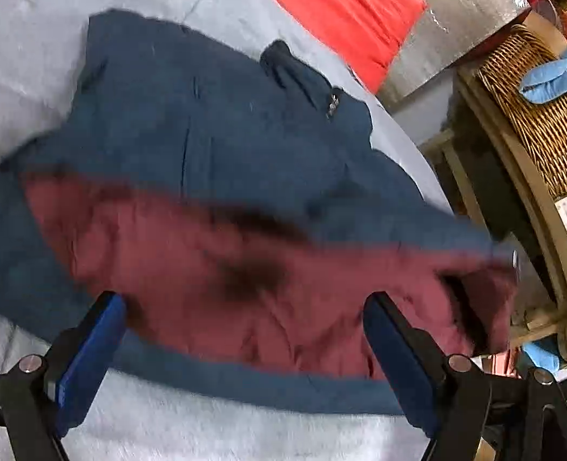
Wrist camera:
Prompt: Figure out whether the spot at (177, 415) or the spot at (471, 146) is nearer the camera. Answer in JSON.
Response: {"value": "spot at (177, 415)"}

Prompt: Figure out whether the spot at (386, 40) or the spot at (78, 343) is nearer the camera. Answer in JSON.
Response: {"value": "spot at (78, 343)"}

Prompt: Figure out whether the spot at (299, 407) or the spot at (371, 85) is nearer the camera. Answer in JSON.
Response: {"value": "spot at (299, 407)"}

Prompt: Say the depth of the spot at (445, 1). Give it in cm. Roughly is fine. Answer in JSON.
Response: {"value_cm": 70}

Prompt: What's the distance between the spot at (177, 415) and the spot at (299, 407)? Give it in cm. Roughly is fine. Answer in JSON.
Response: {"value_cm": 8}

